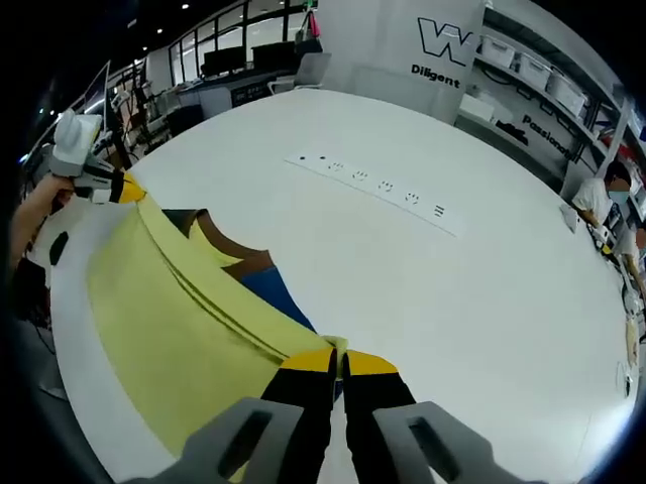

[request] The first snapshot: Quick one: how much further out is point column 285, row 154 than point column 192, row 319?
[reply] Approx. 185 mm
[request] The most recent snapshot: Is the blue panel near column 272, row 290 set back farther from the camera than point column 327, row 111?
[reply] No
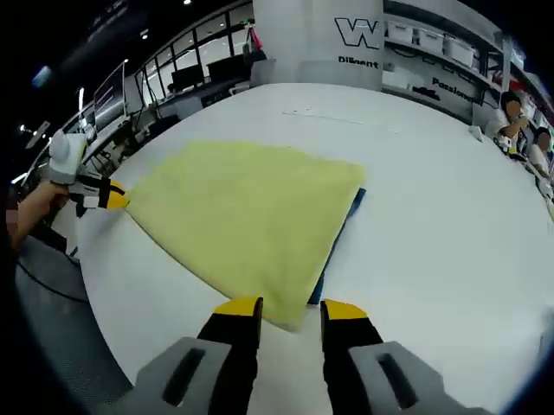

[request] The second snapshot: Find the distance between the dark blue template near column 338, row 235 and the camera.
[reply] Approx. 166 mm
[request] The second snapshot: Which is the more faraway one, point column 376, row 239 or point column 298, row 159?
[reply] Point column 298, row 159
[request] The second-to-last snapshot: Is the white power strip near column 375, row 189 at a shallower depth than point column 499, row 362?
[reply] No
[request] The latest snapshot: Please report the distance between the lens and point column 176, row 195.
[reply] Approx. 231 mm
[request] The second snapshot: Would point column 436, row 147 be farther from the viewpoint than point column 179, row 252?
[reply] Yes
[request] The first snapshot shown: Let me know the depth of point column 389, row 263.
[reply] Approx. 212 mm
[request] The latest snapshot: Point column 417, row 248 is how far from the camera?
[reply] Approx. 146 mm
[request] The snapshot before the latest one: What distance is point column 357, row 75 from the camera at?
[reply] Approx. 740 mm
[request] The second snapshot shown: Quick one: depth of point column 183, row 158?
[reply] Approx. 312 mm
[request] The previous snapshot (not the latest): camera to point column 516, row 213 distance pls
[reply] Approx. 305 mm
